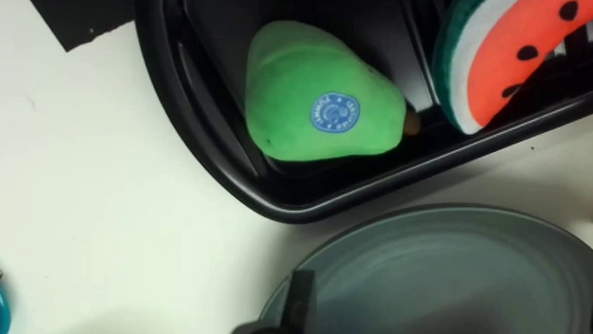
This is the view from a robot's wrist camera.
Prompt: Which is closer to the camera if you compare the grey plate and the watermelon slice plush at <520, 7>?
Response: The watermelon slice plush is nearer the lens.

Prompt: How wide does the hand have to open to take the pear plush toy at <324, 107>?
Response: The pear plush toy at <324, 107>: about 7.3 centimeters.

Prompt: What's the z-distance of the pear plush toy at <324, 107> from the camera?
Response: Maybe 21.9 centimeters.

